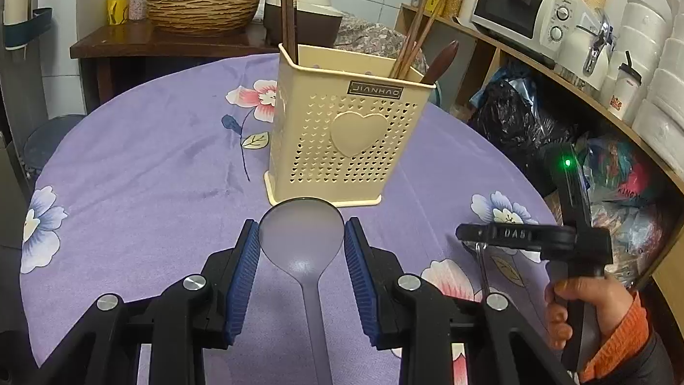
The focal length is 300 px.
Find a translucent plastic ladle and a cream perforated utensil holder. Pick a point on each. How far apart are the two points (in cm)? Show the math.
Translucent plastic ladle: at (303, 231), depth ≈ 11.7 cm
Cream perforated utensil holder: at (343, 125), depth ≈ 26.2 cm
Offset in the image plane ≈ 6.5 cm
Depth offset = 26.2 - 11.7 = 14.5 cm
Distance = √(offset in the image plane² + depth offset²) = √(6.5² + 14.5²) = 15.9 cm
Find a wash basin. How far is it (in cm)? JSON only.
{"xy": [197, 9], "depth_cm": 73.5}
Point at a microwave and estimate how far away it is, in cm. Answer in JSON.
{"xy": [533, 15], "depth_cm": 69.2}
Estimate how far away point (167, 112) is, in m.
0.42
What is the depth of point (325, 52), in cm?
28.7
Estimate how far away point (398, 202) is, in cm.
35.4
